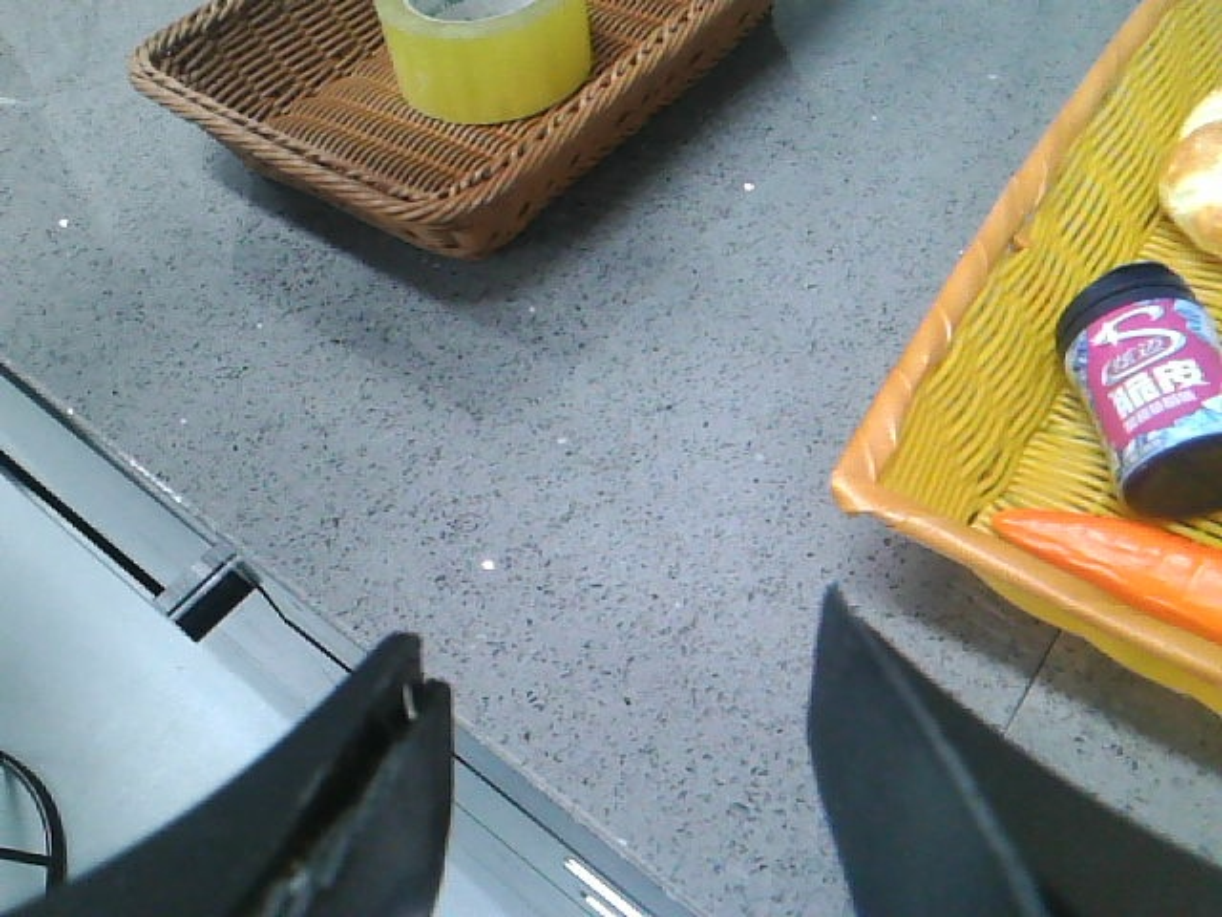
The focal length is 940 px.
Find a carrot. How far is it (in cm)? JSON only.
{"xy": [1165, 574], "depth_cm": 28.4}
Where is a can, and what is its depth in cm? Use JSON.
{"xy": [1135, 335], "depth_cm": 32.2}
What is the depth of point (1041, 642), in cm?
31.3
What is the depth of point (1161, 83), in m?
0.412
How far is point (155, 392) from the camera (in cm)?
42.7
